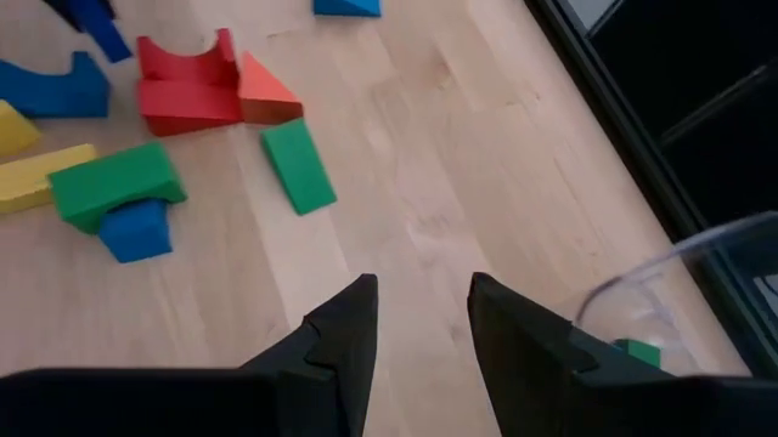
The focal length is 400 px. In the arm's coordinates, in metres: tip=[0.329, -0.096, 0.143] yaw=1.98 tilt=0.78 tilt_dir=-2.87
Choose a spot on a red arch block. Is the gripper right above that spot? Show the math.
Red arch block: at (209, 68)
Where the gripper would land: (377, 345)
Offset right in the picture ≈ -0.127 m
Offset up in the picture ≈ 0.185 m
Picture right, in the arm's axes = (cos(yaw), sin(yaw)) = (cos(1.98), sin(1.98)) = (-0.398, 0.917)
Picture up, in the arm's axes = (-sin(yaw), cos(yaw)) = (-0.917, -0.398)
Move = offset right * picture right + offset up * picture up = -0.127 * (-0.398, 0.917) + 0.185 * (-0.917, -0.398) = (-0.119, -0.190) m
Goal = tip + move = (0.329, -0.096) + (-0.119, -0.190) = (0.210, -0.286) m
Length of the move = sqrt((-0.119)^2 + (-0.190)^2) = 0.224 m
Lined up (within 0.02 m)? 0.224 >= 0.02, so no
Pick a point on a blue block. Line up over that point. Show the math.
Blue block: at (134, 232)
Where the gripper would land: (377, 345)
Offset right in the picture ≈ -0.143 m
Offset up in the picture ≈ 0.055 m
Picture right, in the arm's axes = (cos(yaw), sin(yaw)) = (cos(1.98), sin(1.98)) = (-0.398, 0.917)
Picture up, in the arm's axes = (-sin(yaw), cos(yaw)) = (-0.917, -0.398)
Move = offset right * picture right + offset up * picture up = -0.143 * (-0.398, 0.917) + 0.055 * (-0.917, -0.398) = (0.006, -0.153) m
Goal = tip + move = (0.329, -0.096) + (0.006, -0.153) = (0.335, -0.249) m
Length of the move = sqrt(0.006^2 + (-0.153)^2) = 0.153 m
Lined up already (within 0.02 m)? 0.153 >= 0.02, so no
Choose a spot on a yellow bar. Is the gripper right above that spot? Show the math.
Yellow bar: at (26, 189)
Where the gripper would land: (377, 345)
Offset right in the picture ≈ -0.210 m
Offset up in the picture ≈ 0.079 m
Picture right, in the arm's axes = (cos(yaw), sin(yaw)) = (cos(1.98), sin(1.98)) = (-0.398, 0.917)
Picture up, in the arm's axes = (-sin(yaw), cos(yaw)) = (-0.917, -0.398)
Move = offset right * picture right + offset up * picture up = -0.210 * (-0.398, 0.917) + 0.079 * (-0.917, -0.398) = (0.011, -0.224) m
Goal = tip + move = (0.329, -0.096) + (0.011, -0.224) = (0.340, -0.320) m
Length of the move = sqrt(0.011^2 + (-0.224)^2) = 0.224 m
Lined up (within 0.02 m)? 0.224 >= 0.02, so no
